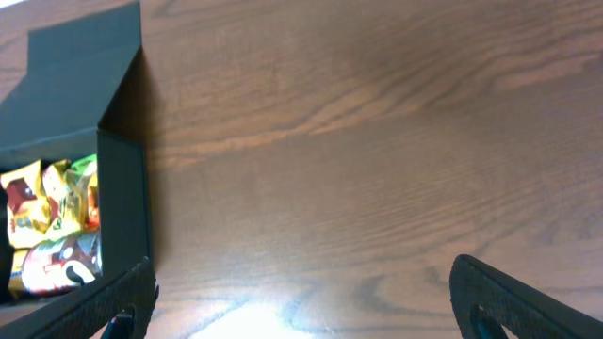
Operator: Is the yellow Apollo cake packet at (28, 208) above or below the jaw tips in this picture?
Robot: Above.
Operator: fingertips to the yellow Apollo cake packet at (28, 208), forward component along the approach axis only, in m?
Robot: 0.255 m.
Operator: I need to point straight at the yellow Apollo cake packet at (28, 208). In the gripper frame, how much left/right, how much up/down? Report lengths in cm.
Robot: Left by 34.5 cm and down by 13.6 cm.
